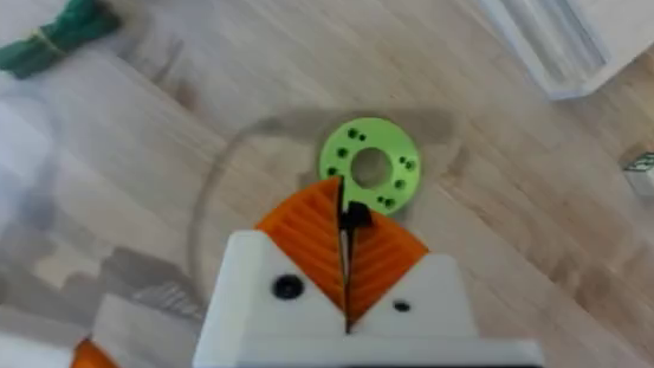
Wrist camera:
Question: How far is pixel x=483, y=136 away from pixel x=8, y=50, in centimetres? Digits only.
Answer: 40.2

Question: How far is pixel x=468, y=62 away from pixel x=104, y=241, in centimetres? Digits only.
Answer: 36.7

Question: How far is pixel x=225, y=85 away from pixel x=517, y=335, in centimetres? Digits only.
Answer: 37.0

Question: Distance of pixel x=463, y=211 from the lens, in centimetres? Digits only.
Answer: 41.2

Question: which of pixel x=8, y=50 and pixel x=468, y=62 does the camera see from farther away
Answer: pixel x=468, y=62

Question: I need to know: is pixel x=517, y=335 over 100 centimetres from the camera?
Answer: no

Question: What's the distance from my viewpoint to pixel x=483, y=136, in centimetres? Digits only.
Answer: 40.4

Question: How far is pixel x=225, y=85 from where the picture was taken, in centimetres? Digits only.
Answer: 37.8

